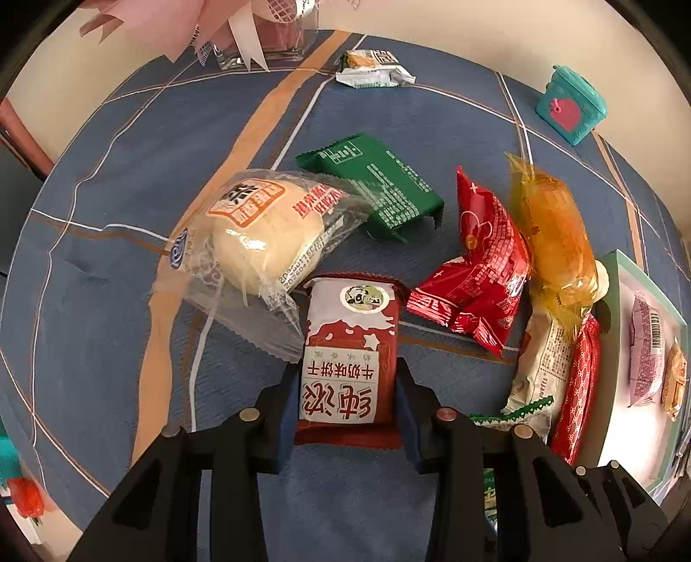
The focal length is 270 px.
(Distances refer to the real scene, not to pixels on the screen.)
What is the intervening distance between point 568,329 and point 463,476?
0.134 metres

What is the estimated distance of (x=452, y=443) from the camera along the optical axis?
0.062 metres

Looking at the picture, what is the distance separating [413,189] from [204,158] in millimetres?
157

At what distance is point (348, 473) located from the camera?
0.118 m

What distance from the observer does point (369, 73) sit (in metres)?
0.172

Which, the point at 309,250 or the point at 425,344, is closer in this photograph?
the point at 309,250

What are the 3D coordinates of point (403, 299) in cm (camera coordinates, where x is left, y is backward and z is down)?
(-2.7, -12.2, 0.1)

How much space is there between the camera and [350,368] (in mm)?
105

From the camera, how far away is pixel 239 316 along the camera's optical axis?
0.135 m

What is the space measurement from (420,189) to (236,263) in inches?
4.05

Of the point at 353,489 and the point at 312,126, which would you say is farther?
the point at 312,126

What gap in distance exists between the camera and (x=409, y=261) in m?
0.149

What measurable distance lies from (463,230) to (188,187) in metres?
0.182

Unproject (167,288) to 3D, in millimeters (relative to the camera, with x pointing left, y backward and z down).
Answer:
(109, -137, -5)

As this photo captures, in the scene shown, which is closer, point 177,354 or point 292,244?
point 292,244

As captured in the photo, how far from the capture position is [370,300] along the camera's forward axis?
115 mm

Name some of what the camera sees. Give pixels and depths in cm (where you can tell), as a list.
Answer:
- orange packet [553,229]: 11.2 cm
- small white-green packet [372,71]: 17.0 cm
- green packet [380,185]: 13.3 cm
- red-and-white milk biscuit packet [347,380]: 10.4 cm
- glass vase [276,38]
- teal box [570,108]

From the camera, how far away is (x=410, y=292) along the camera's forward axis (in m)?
0.125
